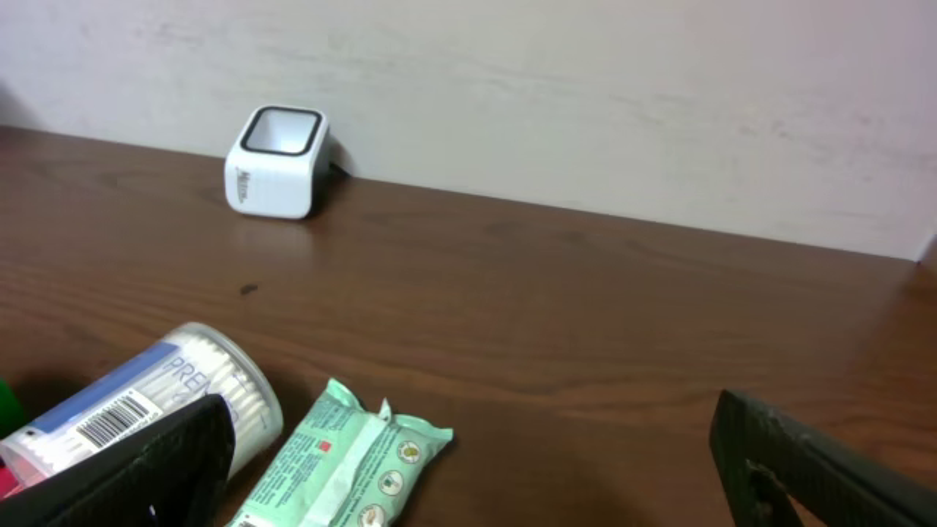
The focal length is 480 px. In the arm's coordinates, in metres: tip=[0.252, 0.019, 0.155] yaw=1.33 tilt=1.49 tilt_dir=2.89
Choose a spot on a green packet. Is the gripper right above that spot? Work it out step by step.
Green packet: pixel (337, 482)
Where the gripper would land: below the image
Offset right in the image ~ -0.049 m
Offset up in the image ~ 0.082 m
Image right, in the arm's axes = (cos(yaw), sin(yaw)) = (cos(1.33), sin(1.33)) = (0.238, 0.971)
Image up, in the arm's axes = (-sin(yaw), cos(yaw)) = (-0.971, 0.238)
Move = offset right * image right + offset up * image up = -0.049 * (0.238, 0.971) + 0.082 * (-0.971, 0.238) = (-0.091, -0.028) m
Target = tip + move = (0.252, 0.019) + (-0.091, -0.028) = (0.161, -0.009) m
Distance to move = sqrt((-0.091)**2 + (-0.028)**2) = 0.095 m
Lined up (within 0.02 m)? 0.095 >= 0.02, so no
